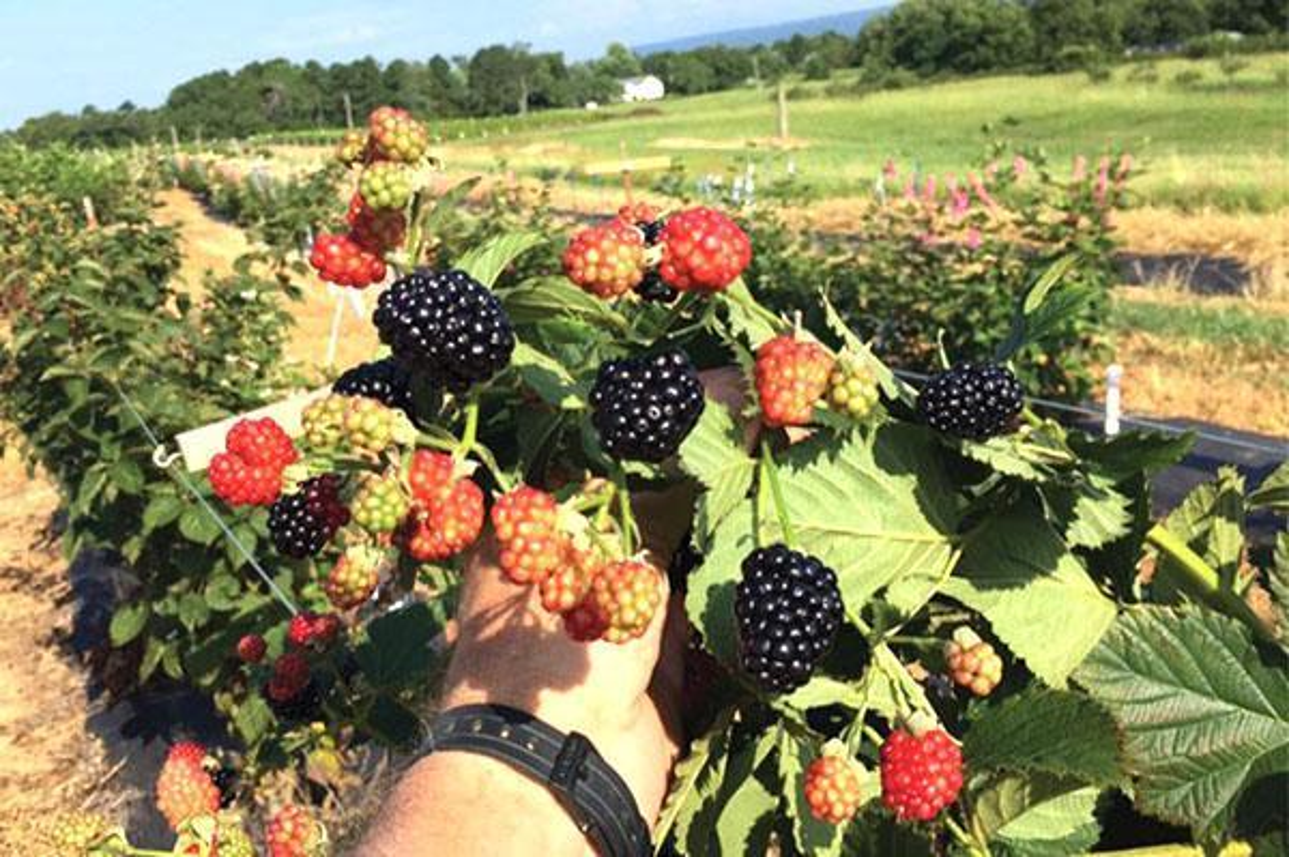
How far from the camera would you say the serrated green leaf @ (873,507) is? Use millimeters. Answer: roughly 432 mm
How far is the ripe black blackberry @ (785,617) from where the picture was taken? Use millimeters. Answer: roughly 384 mm
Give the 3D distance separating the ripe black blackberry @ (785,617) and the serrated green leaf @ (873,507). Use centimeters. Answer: roughly 5.8 cm
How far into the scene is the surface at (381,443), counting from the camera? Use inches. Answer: roughly 15.4 in
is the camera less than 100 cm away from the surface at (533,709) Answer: yes
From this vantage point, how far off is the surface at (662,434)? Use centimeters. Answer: roughly 38.1 cm
